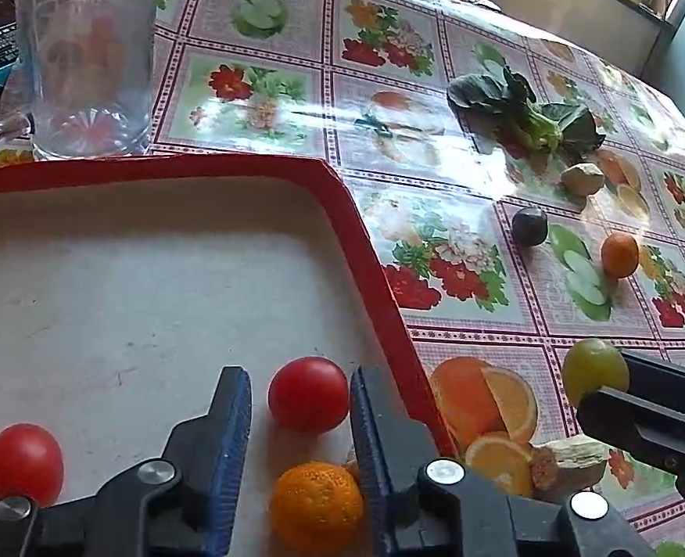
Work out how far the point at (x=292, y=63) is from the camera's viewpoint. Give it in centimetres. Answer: The point at (x=292, y=63) sits about 36.8 centimetres away.
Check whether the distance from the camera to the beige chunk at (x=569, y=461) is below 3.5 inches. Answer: no
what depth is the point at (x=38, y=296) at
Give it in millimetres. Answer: Looks like 195 millimetres.
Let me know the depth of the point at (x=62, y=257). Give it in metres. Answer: 0.211 metres or so.
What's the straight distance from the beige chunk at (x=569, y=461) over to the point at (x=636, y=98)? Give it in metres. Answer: They're about 0.572 metres apart.
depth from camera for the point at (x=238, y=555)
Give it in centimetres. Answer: It's roughly 15.8 centimetres from the lens.
